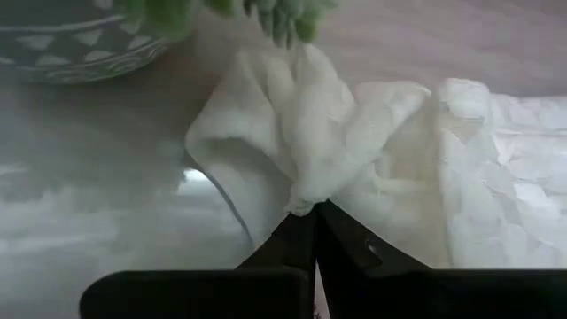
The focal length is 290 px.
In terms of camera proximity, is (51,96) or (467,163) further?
(467,163)

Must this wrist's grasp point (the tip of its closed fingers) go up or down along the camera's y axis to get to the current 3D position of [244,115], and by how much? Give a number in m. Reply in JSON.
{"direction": "up", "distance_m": 0.037}

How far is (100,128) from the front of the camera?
0.339 ft

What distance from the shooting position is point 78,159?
0.099 m

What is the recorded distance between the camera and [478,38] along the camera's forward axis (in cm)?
17.7

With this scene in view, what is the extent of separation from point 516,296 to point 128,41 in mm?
117

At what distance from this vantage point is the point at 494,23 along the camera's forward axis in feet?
0.608

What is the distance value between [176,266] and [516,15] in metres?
0.257

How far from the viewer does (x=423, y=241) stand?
0.128 meters

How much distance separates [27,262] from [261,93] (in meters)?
0.096

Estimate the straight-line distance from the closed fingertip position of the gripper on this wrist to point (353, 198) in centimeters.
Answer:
2.1

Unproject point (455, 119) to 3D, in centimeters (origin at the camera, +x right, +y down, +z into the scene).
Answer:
(8.2, -2.1, 13.7)

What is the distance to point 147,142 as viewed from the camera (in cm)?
10.7

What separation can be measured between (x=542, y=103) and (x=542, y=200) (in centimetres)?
5.6

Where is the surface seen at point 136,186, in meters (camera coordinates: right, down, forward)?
(-0.054, 0.009, 0.103)

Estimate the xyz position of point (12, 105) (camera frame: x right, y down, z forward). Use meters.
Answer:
(-0.092, -0.019, 0.096)

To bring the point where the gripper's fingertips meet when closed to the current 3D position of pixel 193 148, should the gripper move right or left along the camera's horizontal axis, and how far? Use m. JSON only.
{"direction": "left", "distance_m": 0.045}

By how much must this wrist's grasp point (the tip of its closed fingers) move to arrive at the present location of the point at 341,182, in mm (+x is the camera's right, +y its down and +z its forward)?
(12, -11, 5)

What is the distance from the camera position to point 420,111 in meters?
0.136

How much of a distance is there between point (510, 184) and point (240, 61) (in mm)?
149

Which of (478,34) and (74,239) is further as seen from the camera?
(478,34)

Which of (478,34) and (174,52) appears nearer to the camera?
(174,52)

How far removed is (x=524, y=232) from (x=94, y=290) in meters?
0.186

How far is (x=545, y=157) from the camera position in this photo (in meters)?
0.157

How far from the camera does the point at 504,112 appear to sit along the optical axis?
0.509 feet
